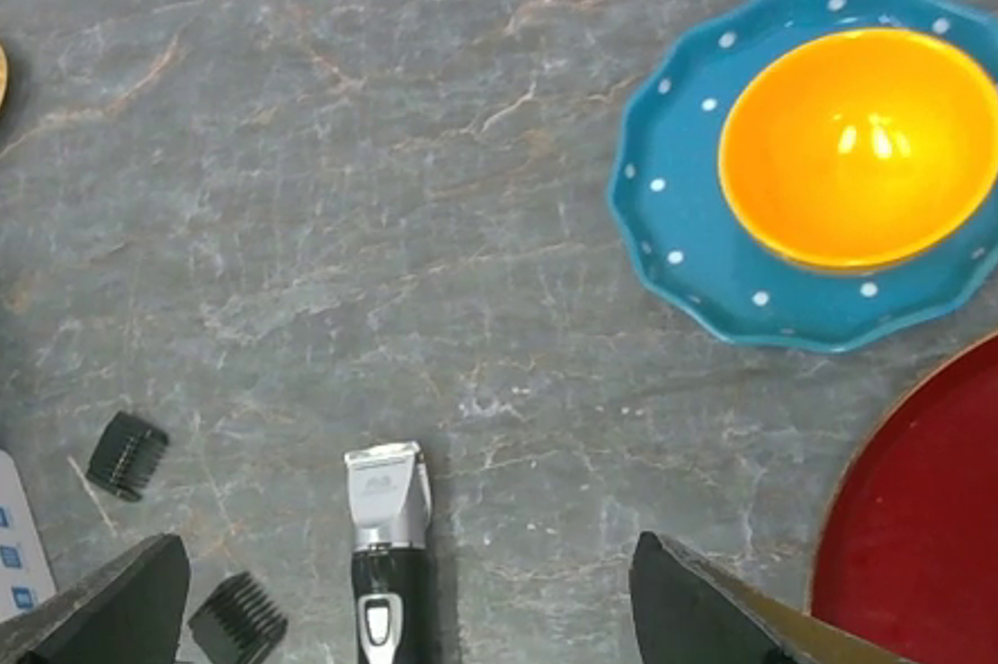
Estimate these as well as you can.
Input: How far ahead of the fingertips is the black-and-silver clipper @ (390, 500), measured along the gripper's pointing direction in centimeters? Tell me briefly.
Output: Something like 19.0 cm.
Input: How big is the sideways gap from the hand to the black-and-silver clipper, and which way in centimeters? Tell me briefly.
Output: About 1.1 cm left.
